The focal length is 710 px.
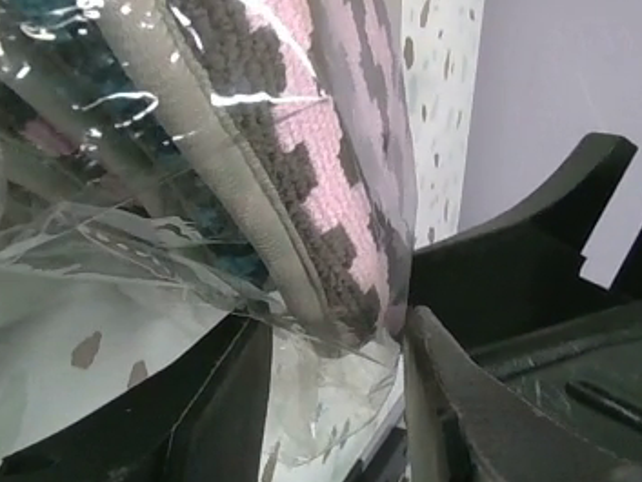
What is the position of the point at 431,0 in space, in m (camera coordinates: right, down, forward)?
(0.064, -0.138, 0.396)

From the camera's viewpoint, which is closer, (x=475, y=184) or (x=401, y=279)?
(x=401, y=279)

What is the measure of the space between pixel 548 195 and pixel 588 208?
0.047 feet

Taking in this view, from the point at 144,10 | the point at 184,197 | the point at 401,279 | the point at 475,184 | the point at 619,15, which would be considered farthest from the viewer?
the point at 475,184

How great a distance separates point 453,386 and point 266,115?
0.05 metres

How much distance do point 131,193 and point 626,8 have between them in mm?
535

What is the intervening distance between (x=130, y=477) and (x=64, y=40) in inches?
2.06

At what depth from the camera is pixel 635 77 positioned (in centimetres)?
54.2

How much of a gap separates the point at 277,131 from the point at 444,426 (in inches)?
1.85

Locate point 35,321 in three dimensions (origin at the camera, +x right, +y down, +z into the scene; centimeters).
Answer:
(-5.9, 1.6, 15.1)

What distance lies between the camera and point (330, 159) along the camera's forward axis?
11.4cm

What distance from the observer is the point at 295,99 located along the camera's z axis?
0.341ft

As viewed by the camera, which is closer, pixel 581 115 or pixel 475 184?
pixel 581 115

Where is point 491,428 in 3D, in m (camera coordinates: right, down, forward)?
(0.020, 0.022, 0.083)

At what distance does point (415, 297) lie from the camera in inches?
9.07

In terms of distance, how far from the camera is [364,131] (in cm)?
12.8

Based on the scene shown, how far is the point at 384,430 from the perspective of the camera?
0.45 metres

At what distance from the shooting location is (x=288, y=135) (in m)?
0.10

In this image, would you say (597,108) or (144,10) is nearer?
(144,10)

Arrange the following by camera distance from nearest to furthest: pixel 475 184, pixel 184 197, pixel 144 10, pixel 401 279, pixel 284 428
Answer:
1. pixel 144 10
2. pixel 184 197
3. pixel 401 279
4. pixel 284 428
5. pixel 475 184

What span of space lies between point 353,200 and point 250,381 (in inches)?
1.36

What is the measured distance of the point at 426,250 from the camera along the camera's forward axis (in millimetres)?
232

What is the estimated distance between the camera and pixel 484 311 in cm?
23.6
